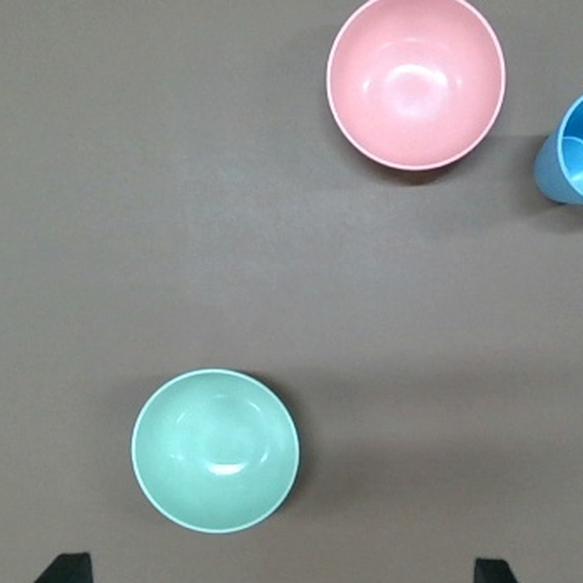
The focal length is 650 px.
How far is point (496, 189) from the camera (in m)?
0.547
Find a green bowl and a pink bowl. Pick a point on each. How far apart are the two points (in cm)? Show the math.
Green bowl: pixel (214, 441), depth ≈ 57.2 cm
Pink bowl: pixel (415, 62), depth ≈ 52.3 cm
Gap in the image plane ≈ 35.9 cm
Depth gap = 57.2 − 52.3 = 4.9 cm
Distance = √(gap in the image plane² + depth gap²) = √(35.9² + 4.9²) = 36.2 cm
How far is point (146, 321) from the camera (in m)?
0.566
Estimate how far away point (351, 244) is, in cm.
55.5
